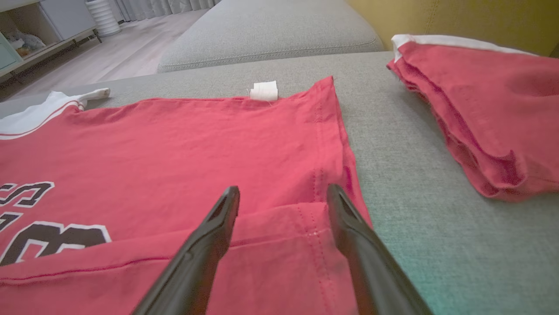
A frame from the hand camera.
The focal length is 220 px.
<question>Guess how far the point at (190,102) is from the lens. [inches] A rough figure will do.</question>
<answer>The point at (190,102) appears at a camera distance of 8 inches.</answer>
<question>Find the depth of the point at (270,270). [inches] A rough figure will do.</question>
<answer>The point at (270,270) has a depth from the camera of 4 inches.</answer>
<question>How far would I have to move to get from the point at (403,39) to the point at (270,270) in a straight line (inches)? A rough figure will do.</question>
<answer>The distance separating the point at (403,39) and the point at (270,270) is roughly 8 inches.</answer>
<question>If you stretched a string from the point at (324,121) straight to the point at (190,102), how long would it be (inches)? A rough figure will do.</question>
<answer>The real-world distance between the point at (324,121) and the point at (190,102) is approximately 5 inches.</answer>
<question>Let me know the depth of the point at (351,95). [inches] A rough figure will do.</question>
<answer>The range from the camera to the point at (351,95) is 8 inches.</answer>
